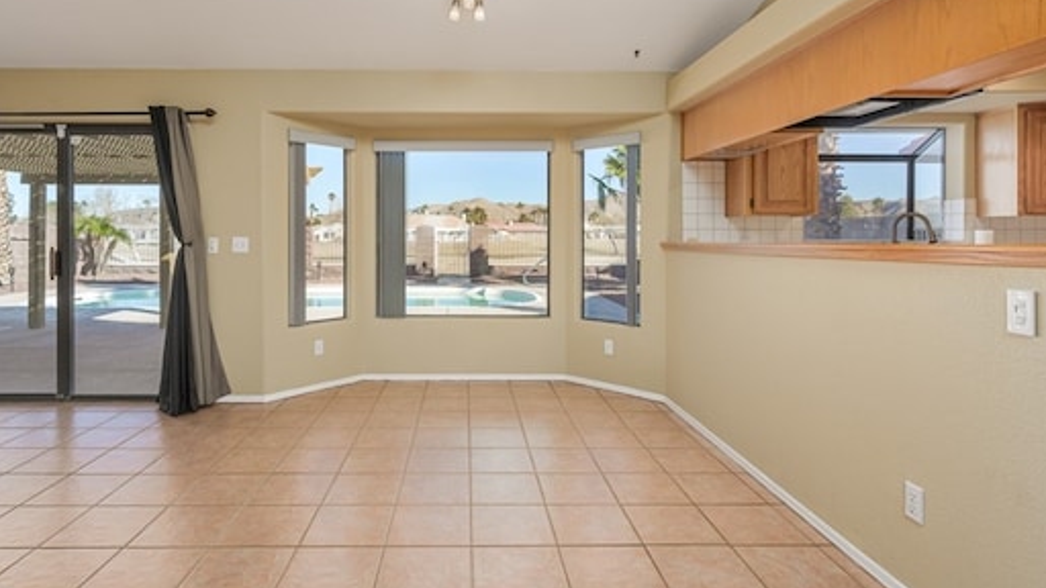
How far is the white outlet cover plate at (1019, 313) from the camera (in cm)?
154.4
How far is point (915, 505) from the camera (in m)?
1.907
